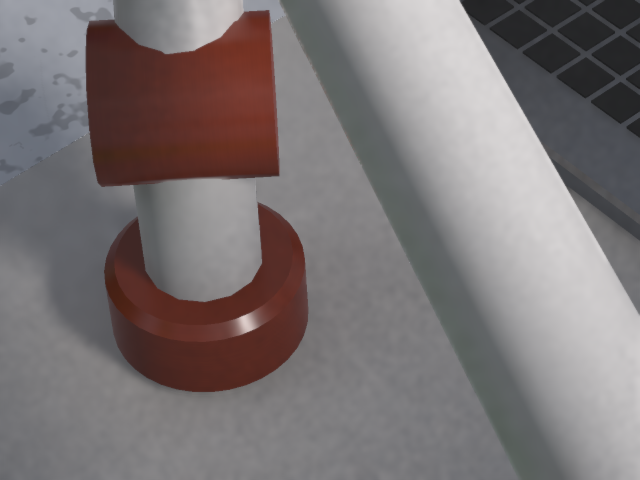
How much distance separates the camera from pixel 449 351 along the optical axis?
77.9cm

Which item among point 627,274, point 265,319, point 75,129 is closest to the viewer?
point 265,319

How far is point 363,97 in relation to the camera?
0.54 m

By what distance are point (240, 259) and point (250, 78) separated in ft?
0.28

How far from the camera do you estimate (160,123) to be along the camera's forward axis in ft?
2.25

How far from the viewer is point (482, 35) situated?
87.4 cm

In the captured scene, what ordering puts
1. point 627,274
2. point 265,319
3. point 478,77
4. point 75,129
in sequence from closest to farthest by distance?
point 478,77 → point 265,319 → point 627,274 → point 75,129

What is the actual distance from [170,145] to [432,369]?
141 mm

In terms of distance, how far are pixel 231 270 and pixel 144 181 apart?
0.181 ft

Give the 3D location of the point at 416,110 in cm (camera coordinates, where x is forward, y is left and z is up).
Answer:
(52.4, -2.3, 3.1)

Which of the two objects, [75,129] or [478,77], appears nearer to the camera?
[478,77]

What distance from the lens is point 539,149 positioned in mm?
525

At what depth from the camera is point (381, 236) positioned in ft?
2.69

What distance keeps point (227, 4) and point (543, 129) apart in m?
0.18

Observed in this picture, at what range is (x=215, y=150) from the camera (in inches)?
27.26

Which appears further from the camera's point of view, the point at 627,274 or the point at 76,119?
the point at 76,119

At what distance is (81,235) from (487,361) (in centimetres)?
35.9

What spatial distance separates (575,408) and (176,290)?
29.9 cm

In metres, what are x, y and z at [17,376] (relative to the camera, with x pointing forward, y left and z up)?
(0.779, 0.107, -0.048)

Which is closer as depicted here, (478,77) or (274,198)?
(478,77)

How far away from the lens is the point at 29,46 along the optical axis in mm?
899

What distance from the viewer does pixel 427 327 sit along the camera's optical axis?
78.7cm

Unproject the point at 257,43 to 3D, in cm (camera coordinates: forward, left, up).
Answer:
(68.9, 2.0, 6.1)
